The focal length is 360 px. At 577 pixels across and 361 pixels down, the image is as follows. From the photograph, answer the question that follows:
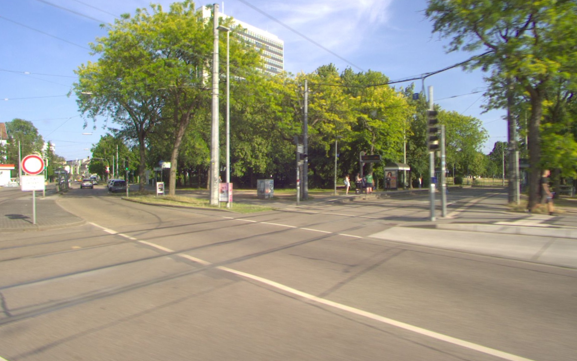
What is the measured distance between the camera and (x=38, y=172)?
10.8 meters

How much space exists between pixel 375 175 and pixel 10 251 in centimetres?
4180

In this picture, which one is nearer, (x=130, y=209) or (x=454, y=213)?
(x=454, y=213)

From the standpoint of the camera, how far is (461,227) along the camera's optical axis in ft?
34.7

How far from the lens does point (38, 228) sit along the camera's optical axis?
10.3m

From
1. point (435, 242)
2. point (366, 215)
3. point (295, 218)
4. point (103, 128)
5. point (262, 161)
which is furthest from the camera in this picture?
point (262, 161)

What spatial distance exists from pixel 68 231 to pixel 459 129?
6529cm

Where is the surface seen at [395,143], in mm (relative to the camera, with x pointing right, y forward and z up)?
(12216, 42135, 4107)

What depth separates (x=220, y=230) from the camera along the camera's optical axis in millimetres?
10715

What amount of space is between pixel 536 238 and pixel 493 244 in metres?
1.59

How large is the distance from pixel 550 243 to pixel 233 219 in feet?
32.0

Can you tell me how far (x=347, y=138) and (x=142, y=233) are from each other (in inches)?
1220

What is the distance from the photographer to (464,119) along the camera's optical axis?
65.7m

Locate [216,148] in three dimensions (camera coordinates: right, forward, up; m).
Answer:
(-4.19, 20.59, 1.77)

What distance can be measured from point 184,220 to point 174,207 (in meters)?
6.22

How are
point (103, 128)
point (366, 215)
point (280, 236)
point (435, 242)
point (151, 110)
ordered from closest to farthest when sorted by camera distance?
point (435, 242) → point (280, 236) → point (366, 215) → point (151, 110) → point (103, 128)

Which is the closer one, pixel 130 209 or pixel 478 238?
pixel 478 238

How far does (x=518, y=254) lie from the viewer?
760cm

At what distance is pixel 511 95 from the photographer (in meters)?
16.0

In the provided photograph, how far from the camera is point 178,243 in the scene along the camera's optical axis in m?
8.49

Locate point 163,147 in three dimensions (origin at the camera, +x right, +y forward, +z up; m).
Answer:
(-14.89, 42.20, 3.73)

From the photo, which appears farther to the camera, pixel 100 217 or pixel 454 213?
pixel 454 213

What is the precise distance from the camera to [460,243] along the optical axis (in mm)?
8836
